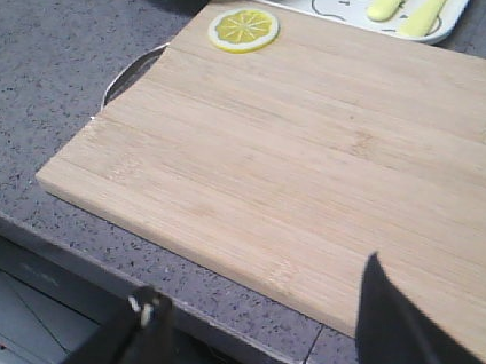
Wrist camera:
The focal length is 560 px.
Q: how far to the cutting board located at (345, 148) from the fingertips
(Unit: cm)
A: ~27 cm
